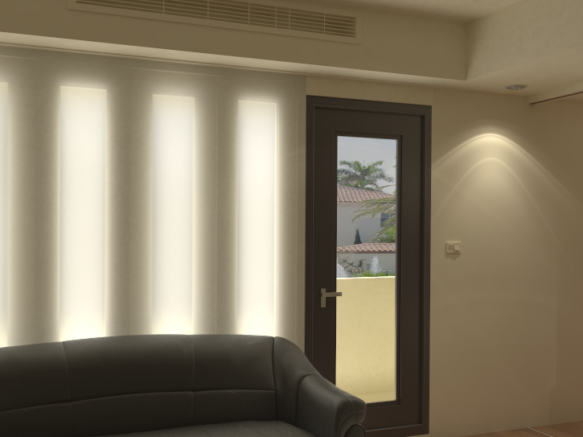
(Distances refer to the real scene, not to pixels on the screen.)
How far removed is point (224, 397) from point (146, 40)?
2.12 meters

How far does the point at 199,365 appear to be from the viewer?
412 cm

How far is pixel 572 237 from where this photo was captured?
5.75 m

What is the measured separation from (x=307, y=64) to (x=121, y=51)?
1152mm

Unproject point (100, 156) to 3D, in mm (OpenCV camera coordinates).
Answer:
(-1154, -373, 4325)

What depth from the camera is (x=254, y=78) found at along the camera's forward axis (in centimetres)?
471

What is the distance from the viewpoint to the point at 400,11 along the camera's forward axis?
15.6 feet

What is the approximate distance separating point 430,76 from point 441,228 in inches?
44.3

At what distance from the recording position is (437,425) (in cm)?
524

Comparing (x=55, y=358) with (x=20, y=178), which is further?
(x=20, y=178)

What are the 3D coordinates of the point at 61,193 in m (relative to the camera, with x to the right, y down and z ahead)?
(-1.36, -0.15, 4.24)

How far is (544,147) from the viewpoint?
5.65m

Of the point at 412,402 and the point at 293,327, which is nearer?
the point at 293,327

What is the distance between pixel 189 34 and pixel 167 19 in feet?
0.49

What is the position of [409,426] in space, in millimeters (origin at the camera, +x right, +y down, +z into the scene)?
(861, 1511, 5148)

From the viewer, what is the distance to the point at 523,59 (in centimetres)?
446

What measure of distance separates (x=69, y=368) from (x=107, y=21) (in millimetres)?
1947

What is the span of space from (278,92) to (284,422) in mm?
2127

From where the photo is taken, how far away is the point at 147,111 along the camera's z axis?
175 inches

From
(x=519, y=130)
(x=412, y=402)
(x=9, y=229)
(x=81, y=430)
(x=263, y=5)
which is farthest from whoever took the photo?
(x=519, y=130)

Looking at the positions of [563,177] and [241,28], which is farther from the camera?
[563,177]

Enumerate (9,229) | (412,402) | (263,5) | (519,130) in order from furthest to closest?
(519,130) > (412,402) > (263,5) > (9,229)

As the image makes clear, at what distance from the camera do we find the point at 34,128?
4188 millimetres
